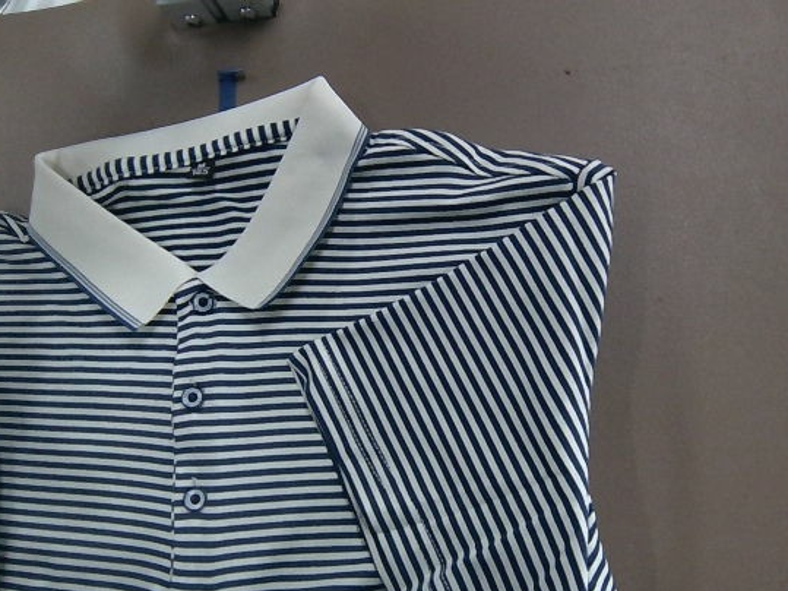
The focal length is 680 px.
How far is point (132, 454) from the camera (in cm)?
34.0
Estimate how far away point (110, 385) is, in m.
0.35
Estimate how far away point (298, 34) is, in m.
0.38
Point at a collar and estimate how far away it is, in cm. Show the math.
Position in the image: (127, 271)
Opposite edges: (52, 257), (346, 176)
Apparent size = sqrt((346 - 52)^2 + (257 - 176)^2) = 305 px
Physical size: about 16.5 cm
Distance from the camera = focal length * physical size / apparent size = 680 * 16.5 / 305 = 36.8 cm
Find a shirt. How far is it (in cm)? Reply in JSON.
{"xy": [277, 350], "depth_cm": 34.4}
